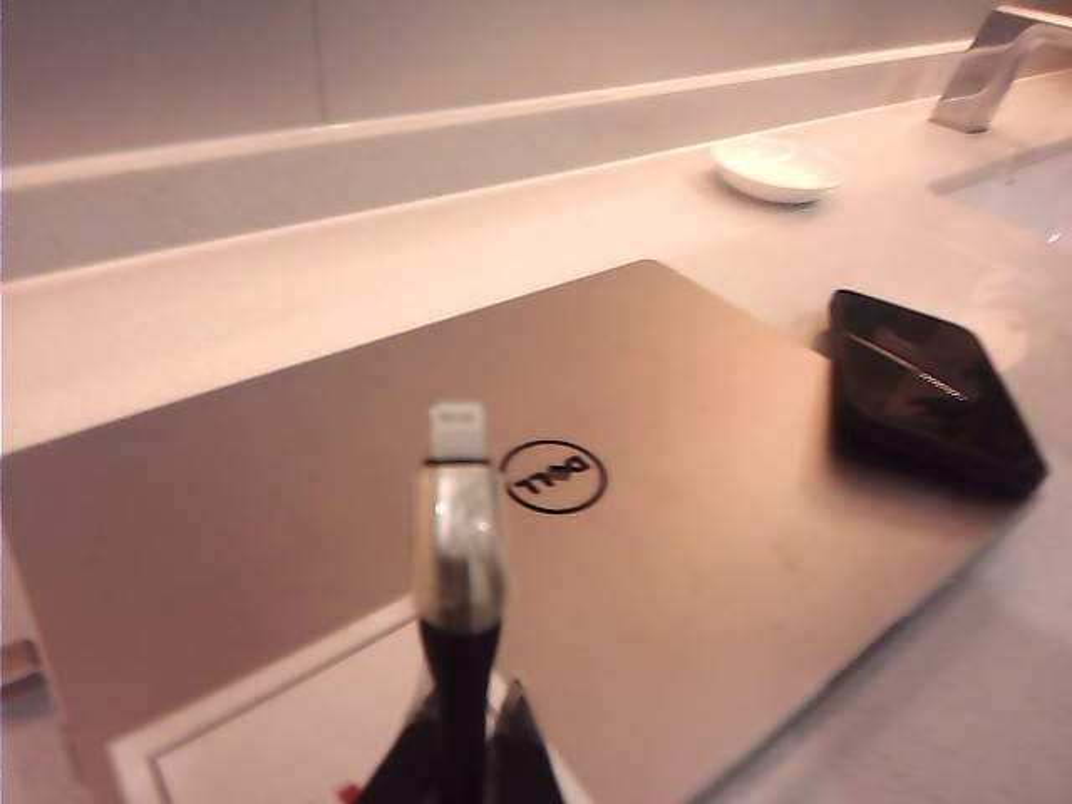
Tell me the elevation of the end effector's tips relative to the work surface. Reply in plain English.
The drop is 12.6 cm.

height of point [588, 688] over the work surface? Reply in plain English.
It's 2.2 cm up.

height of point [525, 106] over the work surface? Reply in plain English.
It's 5.0 cm up.

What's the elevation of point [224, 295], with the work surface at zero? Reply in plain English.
It's 0.0 cm up.

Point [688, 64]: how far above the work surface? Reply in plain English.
It's 6.1 cm up.

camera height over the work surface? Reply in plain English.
The camera is at 21.5 cm.

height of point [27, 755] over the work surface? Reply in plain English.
Its height is 0.0 cm.

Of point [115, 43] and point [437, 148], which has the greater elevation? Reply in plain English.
Point [115, 43] is higher.

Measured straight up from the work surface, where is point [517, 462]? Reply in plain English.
Its height is 2.2 cm.

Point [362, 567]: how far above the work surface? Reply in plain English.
It's 2.2 cm up.

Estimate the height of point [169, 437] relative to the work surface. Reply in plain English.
Its height is 2.3 cm.

